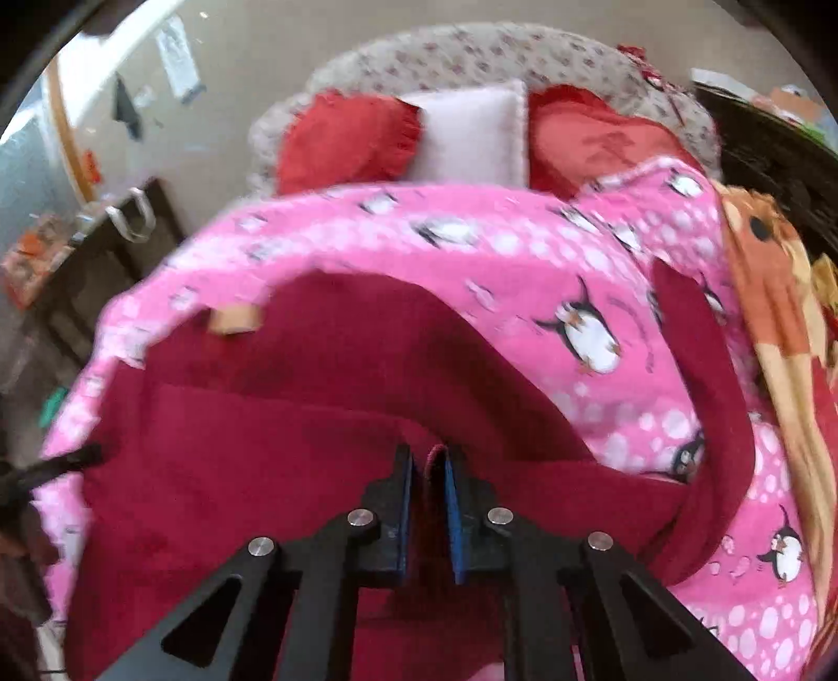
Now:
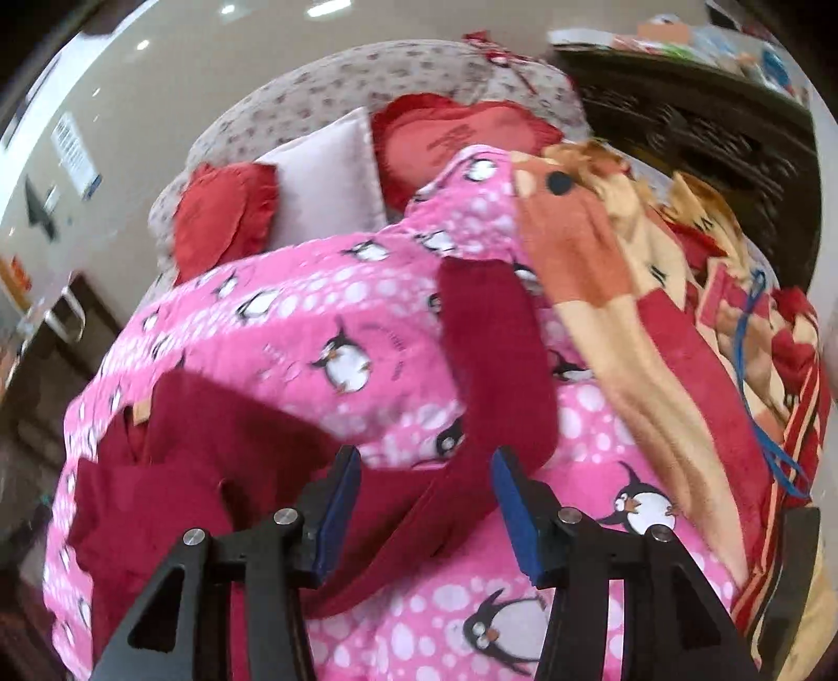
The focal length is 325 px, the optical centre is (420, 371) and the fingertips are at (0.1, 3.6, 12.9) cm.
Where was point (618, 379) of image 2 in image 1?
[795, 428]
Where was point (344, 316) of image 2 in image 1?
[588, 281]
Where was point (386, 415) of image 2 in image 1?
[629, 411]
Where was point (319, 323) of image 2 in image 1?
[555, 277]
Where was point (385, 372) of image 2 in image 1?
[637, 360]
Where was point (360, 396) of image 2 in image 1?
[606, 380]
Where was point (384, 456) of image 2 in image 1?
[605, 457]
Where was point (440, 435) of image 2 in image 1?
[682, 447]
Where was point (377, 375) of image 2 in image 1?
[627, 361]
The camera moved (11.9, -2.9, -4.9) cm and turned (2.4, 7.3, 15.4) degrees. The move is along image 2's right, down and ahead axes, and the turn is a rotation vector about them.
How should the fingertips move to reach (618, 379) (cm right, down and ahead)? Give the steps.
Match in image 1: (795, 428)
Lens distortion: too large to triangulate
Depth by eye ~ 18.3 cm
Right of the camera ~ 12.9 cm
Down from the camera ~ 0.5 cm
Offset = (right, down, depth) - fingertips = (12.9, 0.5, 18.3) - (0.1, 3.6, 12.9) = (12.8, -3.1, 5.4) cm
If I closed now, would that point be between the fingertips? no
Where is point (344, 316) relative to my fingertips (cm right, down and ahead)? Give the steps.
Match in image 1: (588, 281)
Lens distortion: too large to triangulate
Depth by eye ~ 23.5 cm
Right of the camera ~ -5.7 cm
Down from the camera ~ -4.1 cm
Offset = (right, down, depth) - fingertips = (-5.7, -4.1, 23.5) - (0.1, 3.6, 12.9) = (-5.8, -7.7, 10.6) cm
If I closed now, would that point be between the fingertips? no
